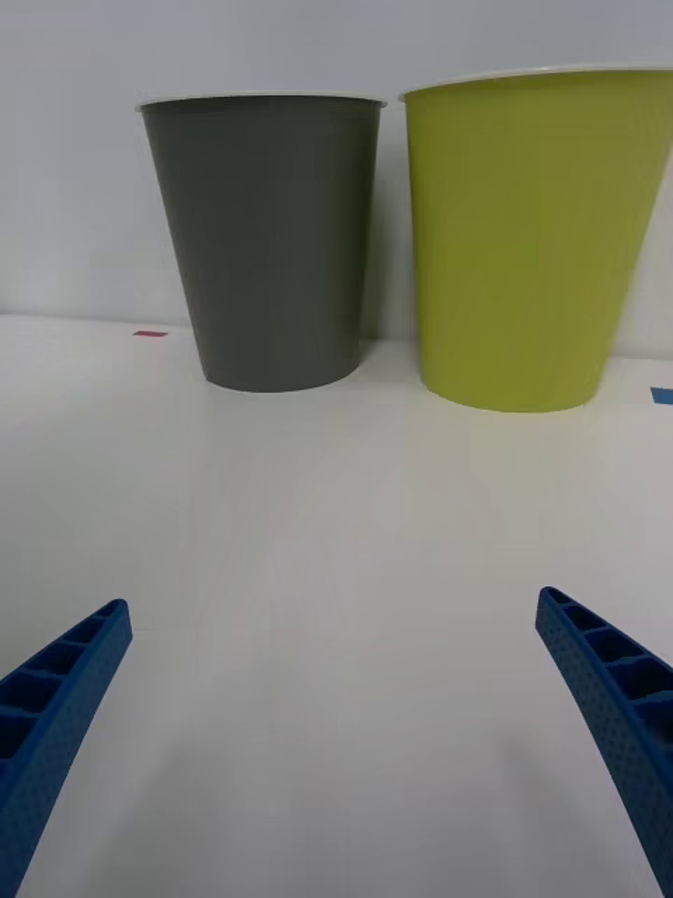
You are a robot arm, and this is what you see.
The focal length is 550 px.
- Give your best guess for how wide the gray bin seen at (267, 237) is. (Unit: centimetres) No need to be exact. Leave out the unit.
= 17
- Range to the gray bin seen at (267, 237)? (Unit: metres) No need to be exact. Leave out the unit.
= 0.43
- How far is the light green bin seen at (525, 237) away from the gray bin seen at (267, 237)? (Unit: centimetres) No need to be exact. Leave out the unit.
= 19
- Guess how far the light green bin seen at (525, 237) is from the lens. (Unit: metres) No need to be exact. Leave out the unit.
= 0.38
